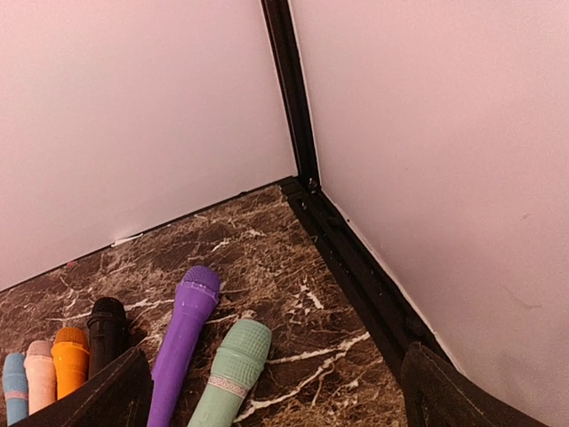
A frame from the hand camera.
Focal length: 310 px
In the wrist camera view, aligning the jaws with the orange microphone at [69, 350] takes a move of 0.23 m left and 0.17 m down.
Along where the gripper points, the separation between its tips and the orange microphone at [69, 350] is 0.11 m.
